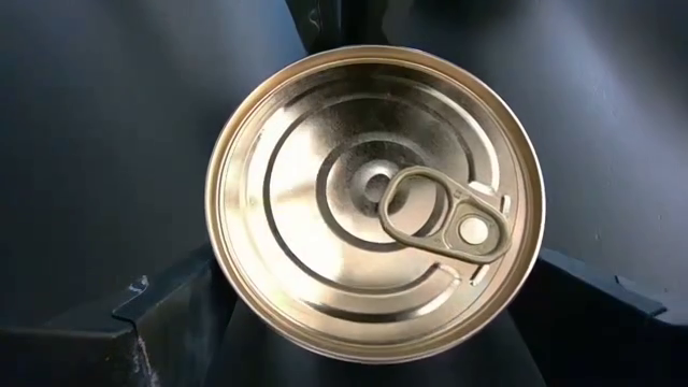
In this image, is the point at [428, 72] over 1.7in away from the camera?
Yes.
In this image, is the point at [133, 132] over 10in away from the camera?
No.
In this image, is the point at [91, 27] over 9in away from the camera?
No.
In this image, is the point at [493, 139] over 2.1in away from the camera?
Yes.
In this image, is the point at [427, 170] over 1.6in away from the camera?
Yes.
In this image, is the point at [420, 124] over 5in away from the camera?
No.
